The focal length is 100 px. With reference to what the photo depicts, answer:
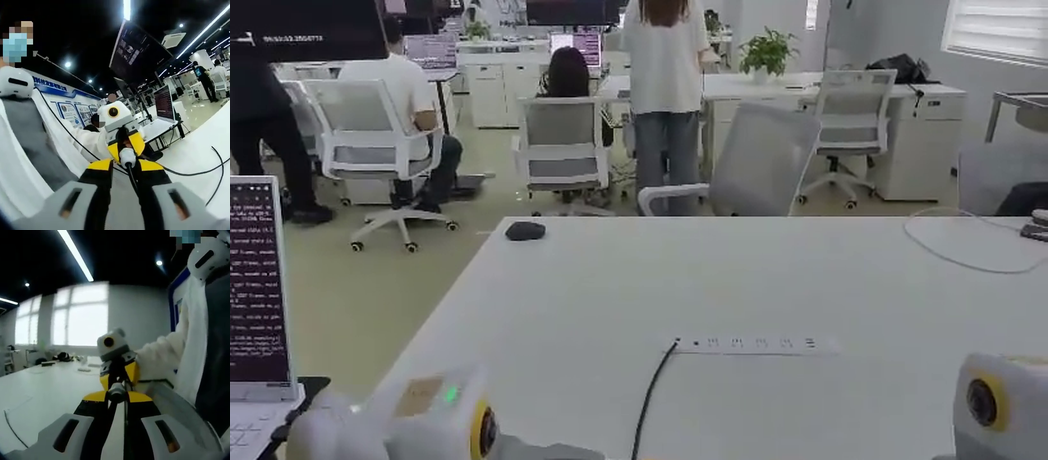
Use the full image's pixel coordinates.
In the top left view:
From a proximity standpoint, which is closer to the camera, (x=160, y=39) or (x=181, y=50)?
(x=160, y=39)

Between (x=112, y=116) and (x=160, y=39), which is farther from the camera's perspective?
(x=160, y=39)

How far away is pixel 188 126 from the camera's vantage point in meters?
1.788

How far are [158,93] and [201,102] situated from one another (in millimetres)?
3700

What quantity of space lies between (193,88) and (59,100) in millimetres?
4928

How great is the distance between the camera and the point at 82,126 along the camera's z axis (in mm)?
2536

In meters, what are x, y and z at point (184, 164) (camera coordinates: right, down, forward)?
(0.322, 0.237, 0.354)

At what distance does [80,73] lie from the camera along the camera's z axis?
10.629ft

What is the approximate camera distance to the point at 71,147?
0.302 meters

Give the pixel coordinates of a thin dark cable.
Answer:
(134, 184)

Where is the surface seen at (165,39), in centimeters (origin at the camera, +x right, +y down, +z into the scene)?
(137.0, -221.2, 201.5)

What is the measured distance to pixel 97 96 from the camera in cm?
487.1

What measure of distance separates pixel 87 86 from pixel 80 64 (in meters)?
1.288

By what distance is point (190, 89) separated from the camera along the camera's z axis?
3.362 metres

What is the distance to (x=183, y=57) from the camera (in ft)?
13.855

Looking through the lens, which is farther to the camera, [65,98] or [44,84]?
[65,98]

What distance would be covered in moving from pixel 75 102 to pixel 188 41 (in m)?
5.206

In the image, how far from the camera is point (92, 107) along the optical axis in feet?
12.446
